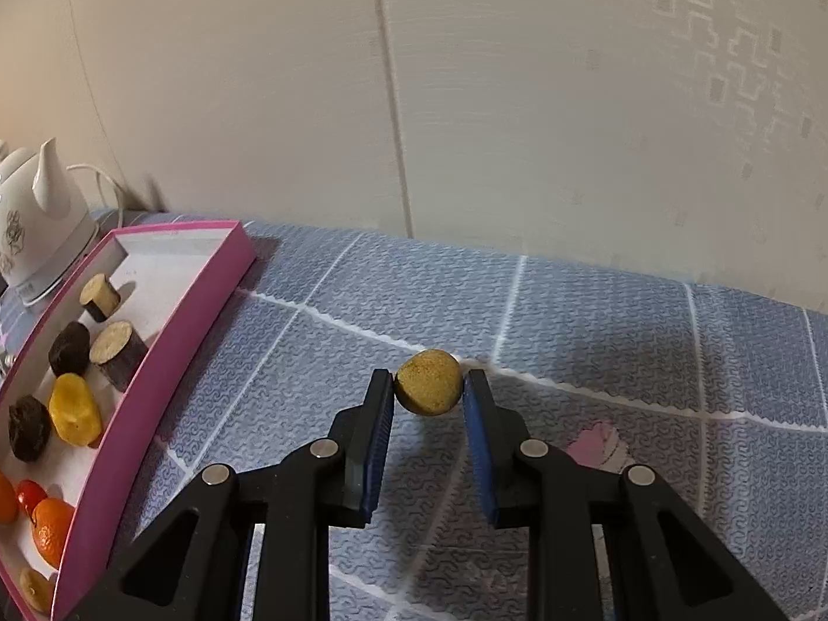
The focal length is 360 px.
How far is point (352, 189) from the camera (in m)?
0.236
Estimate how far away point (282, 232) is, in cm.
25.4
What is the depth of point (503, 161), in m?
0.188
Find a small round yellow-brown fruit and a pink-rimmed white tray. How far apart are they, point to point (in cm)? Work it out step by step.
Small round yellow-brown fruit: at (427, 386), depth ≈ 11.9 cm
Pink-rimmed white tray: at (176, 274), depth ≈ 22.9 cm
Gap in the image plane ≈ 19.8 cm
Depth gap = 22.9 - 11.9 = 11.0 cm
Total distance = sqrt(gap in the image plane^2 + depth gap^2) = sqrt(19.8^2 + 11.0^2) = 22.7 cm
